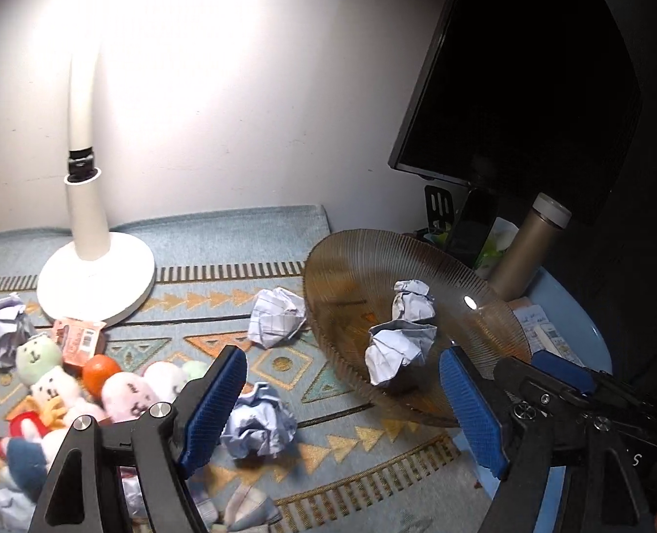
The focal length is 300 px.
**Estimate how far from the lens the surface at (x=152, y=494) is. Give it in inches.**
1.7 inches

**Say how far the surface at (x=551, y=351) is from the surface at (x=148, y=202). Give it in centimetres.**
62.2 centimetres

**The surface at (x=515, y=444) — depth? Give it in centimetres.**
6.0 centimetres

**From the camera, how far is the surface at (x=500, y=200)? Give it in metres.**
0.416 metres

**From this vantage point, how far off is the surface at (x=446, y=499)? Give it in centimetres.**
19.1 centimetres

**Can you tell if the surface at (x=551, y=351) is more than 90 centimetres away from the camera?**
nope

